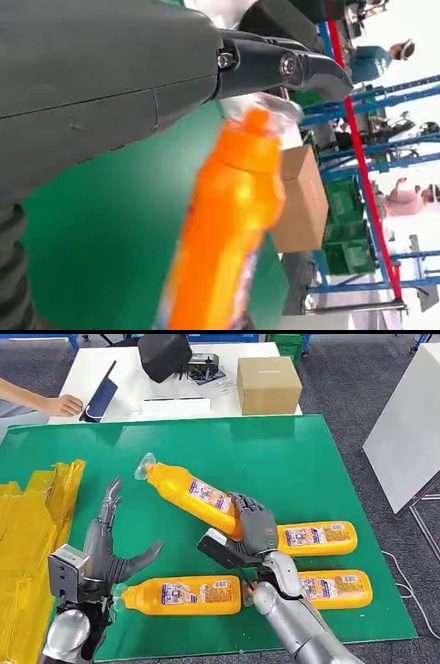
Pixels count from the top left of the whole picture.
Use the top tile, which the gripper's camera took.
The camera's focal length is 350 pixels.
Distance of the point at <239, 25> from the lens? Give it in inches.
37.9 in.
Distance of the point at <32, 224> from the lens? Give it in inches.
14.5 in.
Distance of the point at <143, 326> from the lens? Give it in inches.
18.6 in.
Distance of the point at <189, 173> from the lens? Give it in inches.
24.6 in.
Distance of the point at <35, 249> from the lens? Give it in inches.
14.4 in.
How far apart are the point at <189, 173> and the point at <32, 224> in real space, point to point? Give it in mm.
292 mm.
